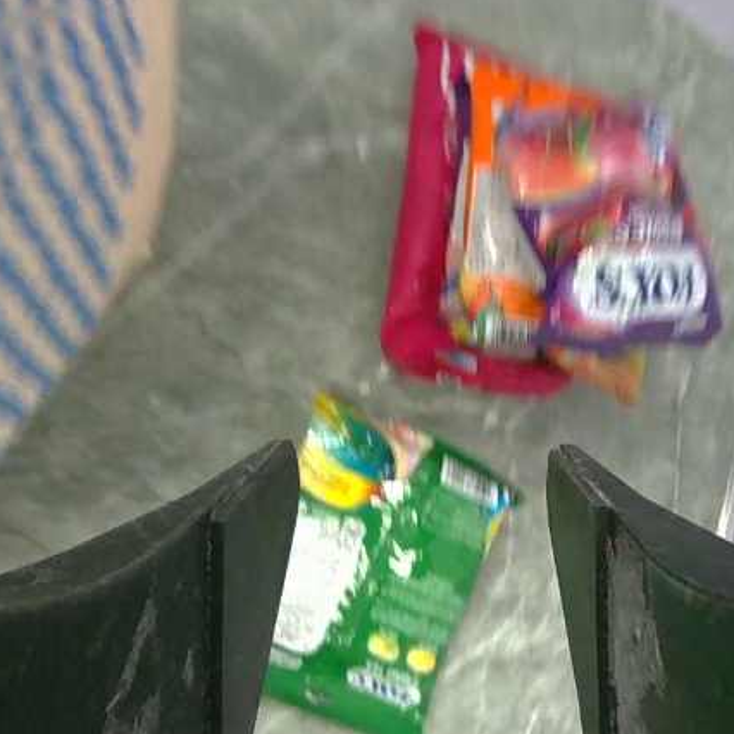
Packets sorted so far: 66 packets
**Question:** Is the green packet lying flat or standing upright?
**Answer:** The green packet is lying flat on the surface.

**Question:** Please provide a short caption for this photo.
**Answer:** Colourful packets before a dark gripper

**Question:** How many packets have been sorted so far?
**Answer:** So far, 66 packets have been sorted.

**Question:** The green packet located at <376, 605>: nearer than 100mm to the end effector's fingertips?
**Answer:** Nope

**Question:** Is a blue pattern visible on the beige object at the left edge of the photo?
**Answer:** Yes, the beige object at the left edge bears a blue pattern.

